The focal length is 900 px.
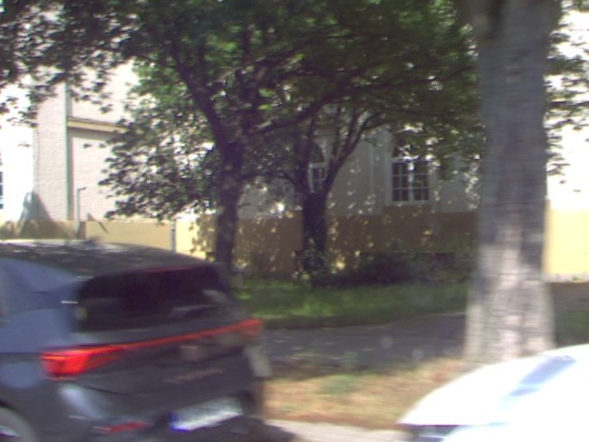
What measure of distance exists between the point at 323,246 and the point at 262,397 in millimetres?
21695

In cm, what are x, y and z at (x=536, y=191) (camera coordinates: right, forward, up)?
(201, 733, 23)

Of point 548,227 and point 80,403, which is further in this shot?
point 548,227

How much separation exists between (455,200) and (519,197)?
828 inches

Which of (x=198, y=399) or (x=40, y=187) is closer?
(x=198, y=399)

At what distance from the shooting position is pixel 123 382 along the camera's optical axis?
485cm

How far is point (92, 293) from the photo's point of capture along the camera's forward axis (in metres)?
4.96

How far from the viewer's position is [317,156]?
31.7 metres

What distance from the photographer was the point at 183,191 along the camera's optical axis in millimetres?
26934

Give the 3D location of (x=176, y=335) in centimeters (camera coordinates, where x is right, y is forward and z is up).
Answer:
(-67, 521, -64)

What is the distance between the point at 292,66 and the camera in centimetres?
1690

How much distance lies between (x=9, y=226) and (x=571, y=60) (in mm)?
21667

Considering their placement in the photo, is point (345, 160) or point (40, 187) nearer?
point (345, 160)

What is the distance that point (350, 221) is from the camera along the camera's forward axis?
30.3 m

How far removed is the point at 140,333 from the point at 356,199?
83.9 ft

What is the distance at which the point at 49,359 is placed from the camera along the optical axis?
4.69m

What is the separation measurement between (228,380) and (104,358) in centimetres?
83

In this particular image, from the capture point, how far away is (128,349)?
192 inches

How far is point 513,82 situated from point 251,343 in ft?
10.6

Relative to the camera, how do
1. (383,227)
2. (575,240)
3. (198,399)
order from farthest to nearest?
(383,227) > (575,240) > (198,399)

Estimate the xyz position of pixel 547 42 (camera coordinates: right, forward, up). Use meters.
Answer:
(2.05, 7.21, 1.39)

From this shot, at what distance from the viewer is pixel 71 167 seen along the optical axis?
1230 inches

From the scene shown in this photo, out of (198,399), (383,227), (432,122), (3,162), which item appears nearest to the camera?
(198,399)
